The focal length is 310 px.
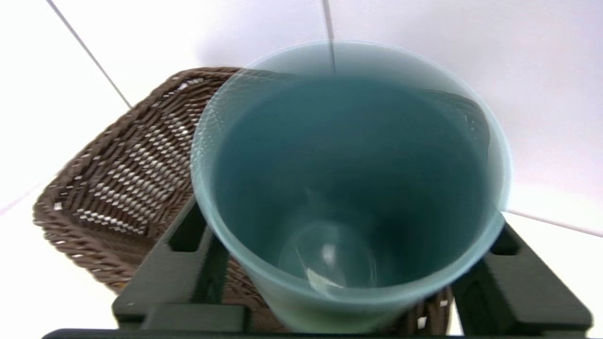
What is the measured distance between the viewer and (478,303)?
7.4 cm

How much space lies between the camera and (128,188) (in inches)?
11.33

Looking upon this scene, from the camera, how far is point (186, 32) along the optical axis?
0.302 meters

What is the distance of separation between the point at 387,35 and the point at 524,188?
0.155m

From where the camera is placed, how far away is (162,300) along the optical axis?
6.5 centimetres

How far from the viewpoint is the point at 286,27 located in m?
0.236

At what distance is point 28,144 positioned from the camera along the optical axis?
414 mm

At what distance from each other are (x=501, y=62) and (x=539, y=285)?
6.00 inches

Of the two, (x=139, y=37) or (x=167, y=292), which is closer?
(x=167, y=292)

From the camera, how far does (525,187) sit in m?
0.228

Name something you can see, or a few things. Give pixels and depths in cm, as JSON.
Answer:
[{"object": "cup", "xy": [348, 188], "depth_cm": 14.5}]

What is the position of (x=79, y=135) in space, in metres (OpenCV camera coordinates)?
(-0.343, -0.054, 0.463)

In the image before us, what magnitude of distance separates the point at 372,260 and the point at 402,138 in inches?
2.66

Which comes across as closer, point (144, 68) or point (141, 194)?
point (141, 194)

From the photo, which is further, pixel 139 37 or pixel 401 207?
pixel 139 37

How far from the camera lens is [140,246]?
0.242m

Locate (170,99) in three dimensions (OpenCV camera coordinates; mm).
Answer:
(-136, -73, 310)

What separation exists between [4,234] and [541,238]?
572 mm
